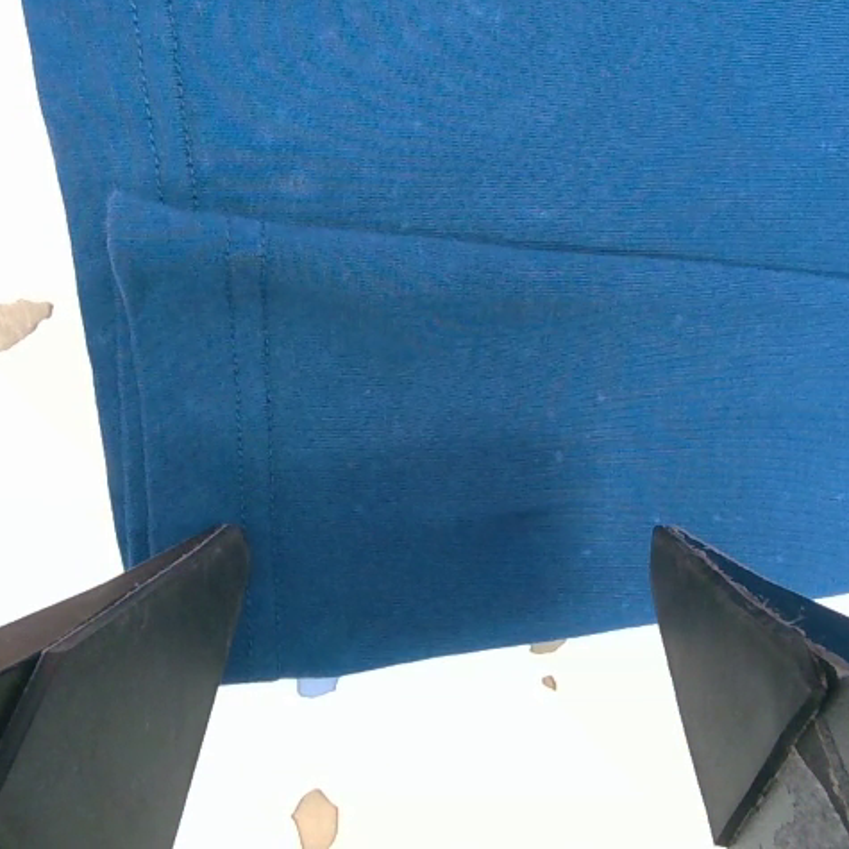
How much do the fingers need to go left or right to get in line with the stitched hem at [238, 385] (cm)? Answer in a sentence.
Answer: That's 4.4 centimeters to the left.
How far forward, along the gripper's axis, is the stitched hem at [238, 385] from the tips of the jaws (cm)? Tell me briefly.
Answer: 2.6 centimeters in the pointing direction.
